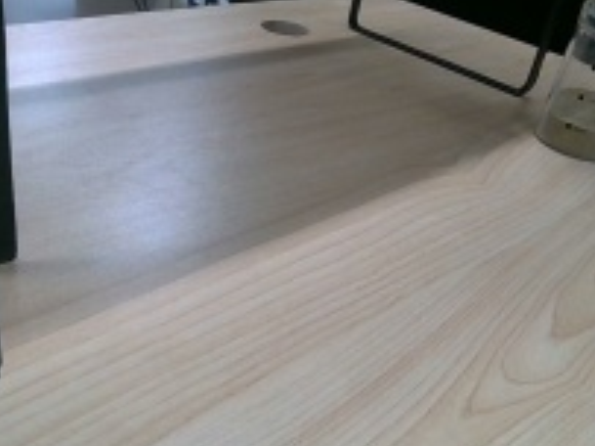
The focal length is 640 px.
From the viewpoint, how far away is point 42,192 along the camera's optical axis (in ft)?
1.100

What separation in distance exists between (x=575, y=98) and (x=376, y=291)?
306mm

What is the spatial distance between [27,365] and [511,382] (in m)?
0.194

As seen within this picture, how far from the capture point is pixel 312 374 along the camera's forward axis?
0.256 meters

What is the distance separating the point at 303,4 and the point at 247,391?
676mm

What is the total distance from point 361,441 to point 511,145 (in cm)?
34.7

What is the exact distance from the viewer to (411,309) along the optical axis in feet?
1.005

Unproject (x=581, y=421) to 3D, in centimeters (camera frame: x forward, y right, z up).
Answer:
(26.5, 11.1, -7.8)

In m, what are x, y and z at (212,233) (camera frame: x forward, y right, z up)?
(0.332, -0.045, -0.005)

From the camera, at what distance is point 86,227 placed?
316mm

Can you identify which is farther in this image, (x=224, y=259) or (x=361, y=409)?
(x=224, y=259)

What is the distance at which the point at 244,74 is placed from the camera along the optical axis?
0.557m

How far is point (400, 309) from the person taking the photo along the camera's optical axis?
11.99 inches

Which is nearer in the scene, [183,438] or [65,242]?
[183,438]

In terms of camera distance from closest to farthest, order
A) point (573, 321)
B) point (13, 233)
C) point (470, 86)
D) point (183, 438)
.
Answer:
point (183, 438) < point (13, 233) < point (573, 321) < point (470, 86)

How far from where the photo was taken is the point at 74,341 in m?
0.244

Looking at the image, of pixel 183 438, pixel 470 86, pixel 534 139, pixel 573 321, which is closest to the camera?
pixel 183 438

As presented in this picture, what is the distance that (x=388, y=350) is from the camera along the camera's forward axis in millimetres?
278

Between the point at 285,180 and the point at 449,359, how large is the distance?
163 mm

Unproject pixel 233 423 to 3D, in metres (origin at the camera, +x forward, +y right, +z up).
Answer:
(0.226, -0.023, -0.071)

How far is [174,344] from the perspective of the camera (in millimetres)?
255

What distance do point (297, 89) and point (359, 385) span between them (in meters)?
0.341

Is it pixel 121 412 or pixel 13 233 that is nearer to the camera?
pixel 121 412
